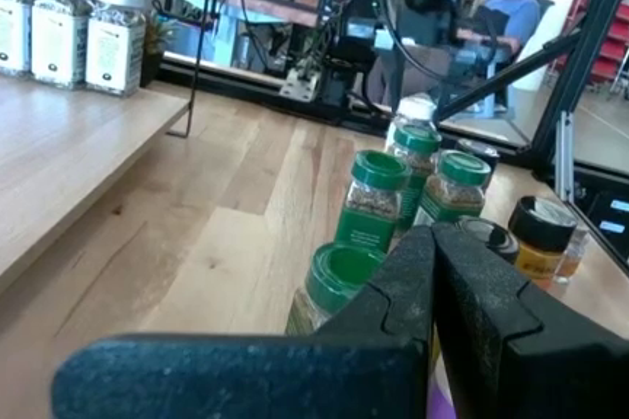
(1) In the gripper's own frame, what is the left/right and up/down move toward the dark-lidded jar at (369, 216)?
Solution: Move the gripper 2.2 centimeters left and 10.4 centimeters down.
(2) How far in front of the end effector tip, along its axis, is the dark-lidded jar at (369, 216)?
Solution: Roughly 22.1 centimeters ahead of the tips.
